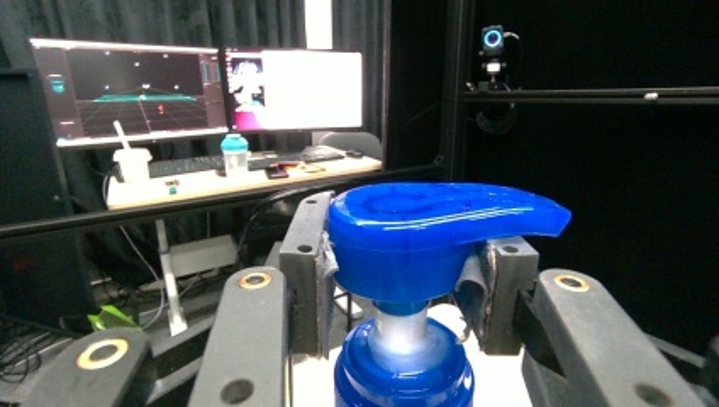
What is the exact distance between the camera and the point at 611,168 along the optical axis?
106.1 cm

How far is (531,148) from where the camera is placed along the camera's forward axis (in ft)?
4.157

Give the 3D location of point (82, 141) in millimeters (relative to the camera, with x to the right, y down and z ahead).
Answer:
(-979, -221, 1290)

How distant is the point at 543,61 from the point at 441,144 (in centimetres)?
45.1

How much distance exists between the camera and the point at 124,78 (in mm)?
1325

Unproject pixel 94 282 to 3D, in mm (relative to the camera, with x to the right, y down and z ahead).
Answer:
(-1375, 407, 1895)

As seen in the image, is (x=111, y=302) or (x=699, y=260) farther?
(x=111, y=302)

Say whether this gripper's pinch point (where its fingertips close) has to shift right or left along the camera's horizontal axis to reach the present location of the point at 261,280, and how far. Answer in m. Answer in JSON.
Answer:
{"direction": "left", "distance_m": 0.029}

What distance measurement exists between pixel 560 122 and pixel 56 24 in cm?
194.4

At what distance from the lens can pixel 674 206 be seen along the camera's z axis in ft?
3.119

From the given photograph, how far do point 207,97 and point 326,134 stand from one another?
85.8 centimetres

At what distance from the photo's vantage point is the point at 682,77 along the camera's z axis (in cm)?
89.2

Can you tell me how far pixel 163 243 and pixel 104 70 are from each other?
68.3 cm

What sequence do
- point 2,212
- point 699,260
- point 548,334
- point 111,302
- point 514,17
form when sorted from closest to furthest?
point 548,334, point 699,260, point 514,17, point 2,212, point 111,302

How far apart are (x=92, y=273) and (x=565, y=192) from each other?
2.181 m

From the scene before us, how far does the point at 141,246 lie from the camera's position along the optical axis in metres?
1.838

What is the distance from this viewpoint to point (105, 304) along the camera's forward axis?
5.995 ft

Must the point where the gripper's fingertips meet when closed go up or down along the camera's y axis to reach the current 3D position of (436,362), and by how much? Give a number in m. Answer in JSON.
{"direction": "down", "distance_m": 0.034}

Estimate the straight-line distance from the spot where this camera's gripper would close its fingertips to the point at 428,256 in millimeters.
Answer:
31

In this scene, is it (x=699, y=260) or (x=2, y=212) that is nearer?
(x=699, y=260)

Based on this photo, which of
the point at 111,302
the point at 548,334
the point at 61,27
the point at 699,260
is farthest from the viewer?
the point at 111,302

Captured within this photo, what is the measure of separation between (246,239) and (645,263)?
1262 mm

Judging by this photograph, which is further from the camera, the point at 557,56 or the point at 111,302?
the point at 111,302

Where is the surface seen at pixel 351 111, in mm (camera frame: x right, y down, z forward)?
(-33, -430, 1704)

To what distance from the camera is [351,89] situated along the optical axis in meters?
1.674

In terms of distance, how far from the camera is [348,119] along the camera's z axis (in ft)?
5.611

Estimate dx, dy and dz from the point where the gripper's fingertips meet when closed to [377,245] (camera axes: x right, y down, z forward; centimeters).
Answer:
(-0.5, 0.2, -3.1)
